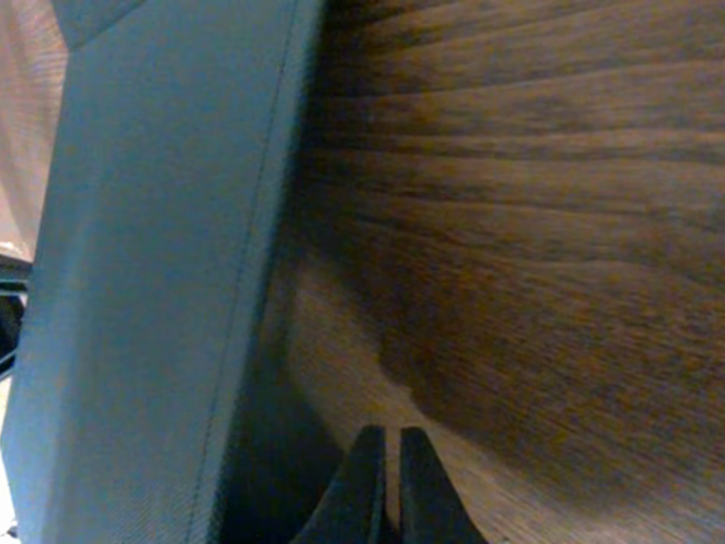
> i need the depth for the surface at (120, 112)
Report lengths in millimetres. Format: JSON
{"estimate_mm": 152}
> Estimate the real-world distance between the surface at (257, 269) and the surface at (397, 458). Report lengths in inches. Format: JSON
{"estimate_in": 2.6}
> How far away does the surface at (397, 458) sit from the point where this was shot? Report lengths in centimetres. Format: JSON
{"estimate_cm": 12.1}
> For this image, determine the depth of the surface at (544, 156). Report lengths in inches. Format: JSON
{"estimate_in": 2.6}
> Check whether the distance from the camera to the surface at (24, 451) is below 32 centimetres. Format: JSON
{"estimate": true}
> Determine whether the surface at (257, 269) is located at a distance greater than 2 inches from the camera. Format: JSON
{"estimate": true}
